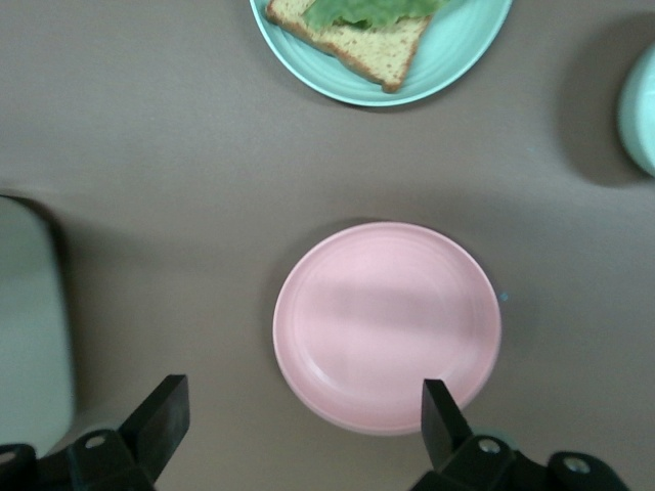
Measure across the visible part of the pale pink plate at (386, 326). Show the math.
Actual span ≈ 20.1 cm
Edge pixels: (284, 379), (486, 276)
Span in the image = √((486 − 284)² + (379 − 276)²) = 227 px
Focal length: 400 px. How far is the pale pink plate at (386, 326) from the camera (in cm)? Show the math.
Distance from the camera = focal length × actual span / span in the image = 400 × 20.1 / 227 = 35.4 cm
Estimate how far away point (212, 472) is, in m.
0.41
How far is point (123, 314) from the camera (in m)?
0.38
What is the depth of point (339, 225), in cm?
35.4
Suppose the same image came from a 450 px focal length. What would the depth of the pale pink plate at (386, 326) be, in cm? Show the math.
Distance from the camera = focal length × actual span / span in the image = 450 × 20.1 / 227 = 39.8 cm
